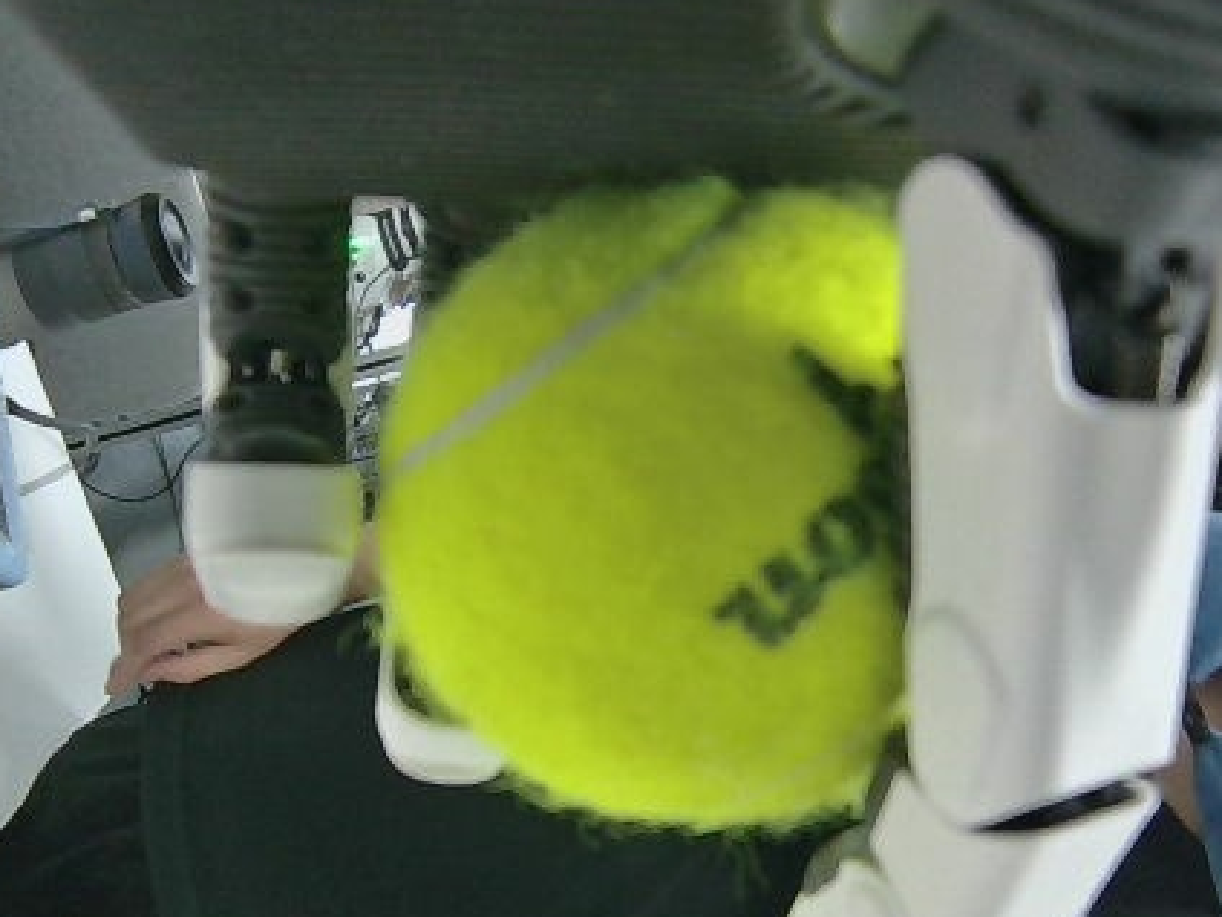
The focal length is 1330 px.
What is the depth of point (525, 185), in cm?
10.3
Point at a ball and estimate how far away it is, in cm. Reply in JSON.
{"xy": [649, 494], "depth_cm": 10.5}
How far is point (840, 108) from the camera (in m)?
0.085
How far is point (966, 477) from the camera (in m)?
0.084
